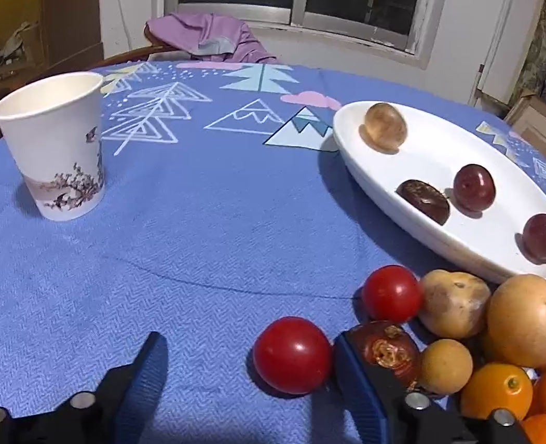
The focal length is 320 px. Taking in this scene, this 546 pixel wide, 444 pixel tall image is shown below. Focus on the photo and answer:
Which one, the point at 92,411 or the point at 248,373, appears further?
the point at 248,373

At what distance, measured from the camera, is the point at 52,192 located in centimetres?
16.2

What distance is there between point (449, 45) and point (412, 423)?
1.55 meters

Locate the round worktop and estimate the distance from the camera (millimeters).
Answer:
(176, 249), 174 millimeters

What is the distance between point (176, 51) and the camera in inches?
35.82

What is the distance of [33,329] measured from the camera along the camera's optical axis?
118 mm

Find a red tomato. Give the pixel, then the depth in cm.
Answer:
[291,355], 11.1 cm

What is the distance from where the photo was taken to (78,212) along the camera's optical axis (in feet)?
0.59

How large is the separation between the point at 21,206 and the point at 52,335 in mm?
118

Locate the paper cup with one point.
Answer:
[53, 145]

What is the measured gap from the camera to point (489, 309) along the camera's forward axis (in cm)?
12.3

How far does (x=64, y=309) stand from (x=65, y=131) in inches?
3.75

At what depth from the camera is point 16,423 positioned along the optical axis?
5.3 centimetres

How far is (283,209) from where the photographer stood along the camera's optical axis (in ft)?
0.70

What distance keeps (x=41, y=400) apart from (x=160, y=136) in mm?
236

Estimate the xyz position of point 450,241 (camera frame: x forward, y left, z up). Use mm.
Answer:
(157, -98, -8)

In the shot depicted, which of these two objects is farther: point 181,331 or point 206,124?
point 206,124

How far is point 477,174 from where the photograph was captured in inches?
8.95

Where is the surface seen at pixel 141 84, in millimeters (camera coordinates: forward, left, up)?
(372, 169, 187)

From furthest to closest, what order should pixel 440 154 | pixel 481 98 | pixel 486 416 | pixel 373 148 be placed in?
pixel 481 98 > pixel 440 154 > pixel 373 148 > pixel 486 416
